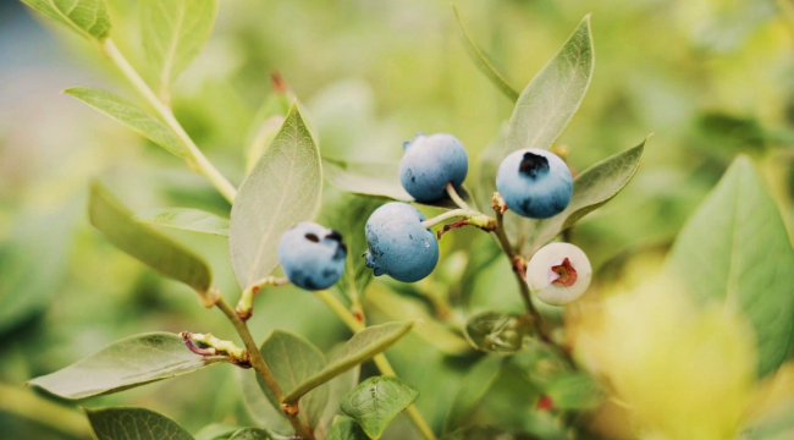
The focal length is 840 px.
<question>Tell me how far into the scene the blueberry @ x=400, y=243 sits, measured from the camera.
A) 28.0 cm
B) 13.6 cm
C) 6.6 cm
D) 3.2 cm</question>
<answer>B)</answer>
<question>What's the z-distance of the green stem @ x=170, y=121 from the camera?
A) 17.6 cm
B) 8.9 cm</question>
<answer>A)</answer>
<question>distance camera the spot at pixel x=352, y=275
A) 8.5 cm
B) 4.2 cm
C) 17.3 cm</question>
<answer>C)</answer>
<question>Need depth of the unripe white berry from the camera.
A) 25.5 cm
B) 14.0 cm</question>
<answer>B)</answer>
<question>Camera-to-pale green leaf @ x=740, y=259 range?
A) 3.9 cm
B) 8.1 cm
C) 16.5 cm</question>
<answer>C)</answer>
